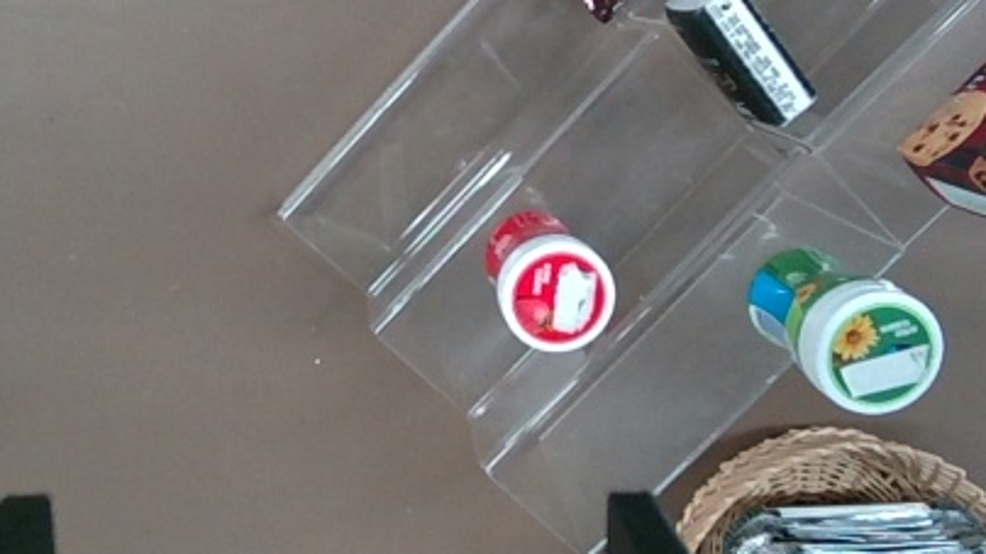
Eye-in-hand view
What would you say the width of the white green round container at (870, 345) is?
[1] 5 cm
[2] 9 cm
1

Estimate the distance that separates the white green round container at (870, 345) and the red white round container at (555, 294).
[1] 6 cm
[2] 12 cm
2

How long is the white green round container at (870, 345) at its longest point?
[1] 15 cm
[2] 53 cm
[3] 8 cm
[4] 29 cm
3

